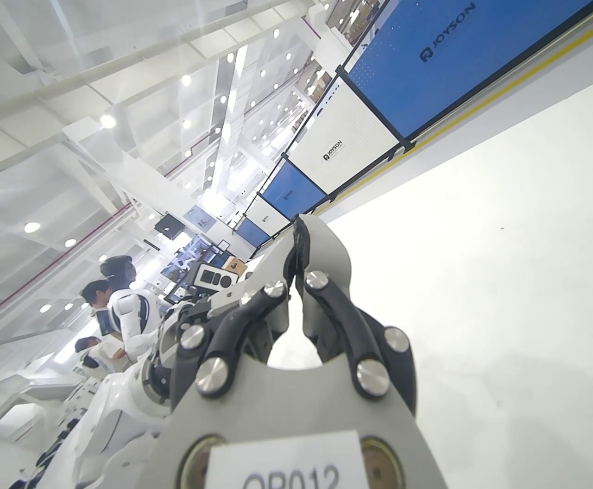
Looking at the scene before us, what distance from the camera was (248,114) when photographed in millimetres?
7225

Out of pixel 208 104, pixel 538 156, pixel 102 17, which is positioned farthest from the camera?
pixel 208 104

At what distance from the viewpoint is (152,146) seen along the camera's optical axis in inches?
233.07

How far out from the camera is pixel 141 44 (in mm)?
4583

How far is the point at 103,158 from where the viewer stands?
172.93 inches

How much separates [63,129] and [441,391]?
6152 mm

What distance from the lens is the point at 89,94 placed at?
410.2cm

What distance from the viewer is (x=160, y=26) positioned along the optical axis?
465.8 cm

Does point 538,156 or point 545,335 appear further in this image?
point 538,156

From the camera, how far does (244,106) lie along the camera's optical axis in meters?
7.057

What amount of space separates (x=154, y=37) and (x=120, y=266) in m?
6.053

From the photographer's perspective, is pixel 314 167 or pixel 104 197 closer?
pixel 314 167

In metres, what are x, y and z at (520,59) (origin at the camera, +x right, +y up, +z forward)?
(1.631, 1.301, 1.529)

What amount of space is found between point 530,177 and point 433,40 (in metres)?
2.173

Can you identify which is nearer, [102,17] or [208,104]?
[102,17]

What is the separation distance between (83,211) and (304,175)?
636.4 cm

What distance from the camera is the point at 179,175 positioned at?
273.08 inches

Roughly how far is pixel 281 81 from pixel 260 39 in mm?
1353

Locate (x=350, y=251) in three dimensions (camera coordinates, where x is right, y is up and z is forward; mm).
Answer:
(124, -38, 503)

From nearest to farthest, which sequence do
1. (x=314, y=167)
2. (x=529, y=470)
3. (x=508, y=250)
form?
(x=529, y=470) → (x=508, y=250) → (x=314, y=167)

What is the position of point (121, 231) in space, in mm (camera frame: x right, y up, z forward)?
(-5461, 125, 6315)

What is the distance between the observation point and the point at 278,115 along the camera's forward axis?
745.5 cm

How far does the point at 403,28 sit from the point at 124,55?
5.830 meters
